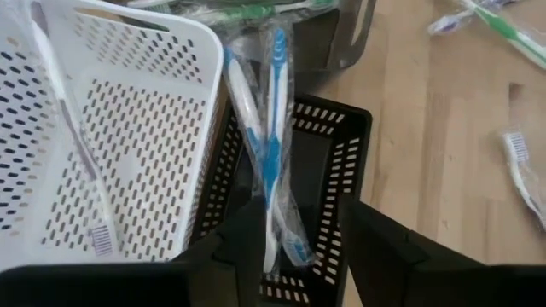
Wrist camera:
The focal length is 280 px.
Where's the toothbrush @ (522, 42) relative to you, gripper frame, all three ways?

Seen from the gripper's frame, the fingertips reach the toothbrush @ (522, 42) by moving 26.5 cm right, 7.1 cm up and 23.5 cm forward.

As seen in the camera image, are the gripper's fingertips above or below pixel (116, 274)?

The gripper's fingertips appear above pixel (116, 274) in the camera image.

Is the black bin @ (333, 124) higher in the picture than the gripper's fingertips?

Yes.

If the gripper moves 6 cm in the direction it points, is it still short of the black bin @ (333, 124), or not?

Yes.

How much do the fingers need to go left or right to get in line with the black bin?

Laterally, the black bin lies away from the gripper tips by 3.9 cm right.

